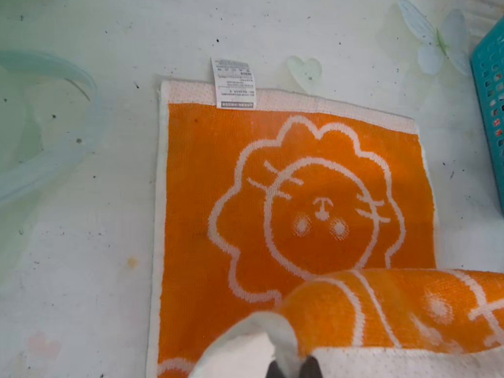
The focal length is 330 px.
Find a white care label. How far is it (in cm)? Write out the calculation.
Position in the image: (235, 86)
Edges: (231, 60), (237, 108)
Size in the image = sqrt((237 - 231)^2 + (108 - 60)^2) = 48 px
Real size ≈ 3.7 cm
Depth = focal length * real size / size in the image = 330 * 3.7 / 48 = 25.4 cm
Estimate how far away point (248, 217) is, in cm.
24.3
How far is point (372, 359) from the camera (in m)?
0.121
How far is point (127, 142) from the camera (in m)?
0.220
